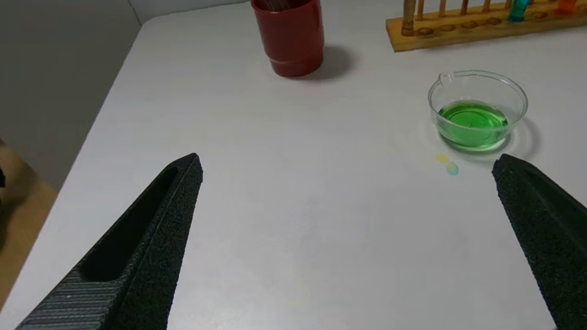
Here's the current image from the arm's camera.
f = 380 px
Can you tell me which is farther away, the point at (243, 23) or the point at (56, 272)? the point at (243, 23)
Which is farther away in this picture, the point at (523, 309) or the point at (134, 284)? the point at (523, 309)
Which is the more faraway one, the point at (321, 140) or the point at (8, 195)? the point at (8, 195)
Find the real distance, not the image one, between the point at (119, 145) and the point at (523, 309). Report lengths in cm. 43.2 cm
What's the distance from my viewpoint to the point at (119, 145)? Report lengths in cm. 45.0 cm
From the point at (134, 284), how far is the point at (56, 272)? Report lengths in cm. 32.9 cm
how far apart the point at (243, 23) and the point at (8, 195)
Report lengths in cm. 147.3 cm
